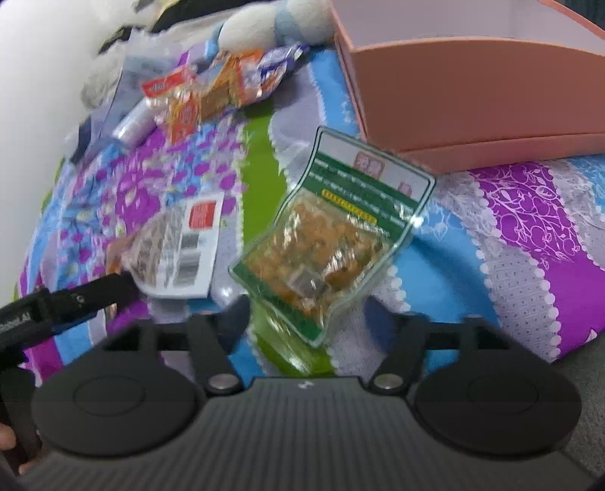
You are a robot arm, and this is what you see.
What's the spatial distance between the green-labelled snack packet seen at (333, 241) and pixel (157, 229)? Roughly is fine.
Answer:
19 cm.
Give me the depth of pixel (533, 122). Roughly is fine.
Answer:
15 cm.
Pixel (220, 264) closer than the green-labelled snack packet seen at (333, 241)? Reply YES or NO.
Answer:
NO.
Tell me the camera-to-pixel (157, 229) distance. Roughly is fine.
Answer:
26 cm.
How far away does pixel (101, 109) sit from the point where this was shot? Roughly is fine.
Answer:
46 cm.
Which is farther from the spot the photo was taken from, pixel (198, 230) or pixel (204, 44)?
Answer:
Pixel (204, 44).
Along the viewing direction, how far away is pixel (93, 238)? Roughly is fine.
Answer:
31 cm.
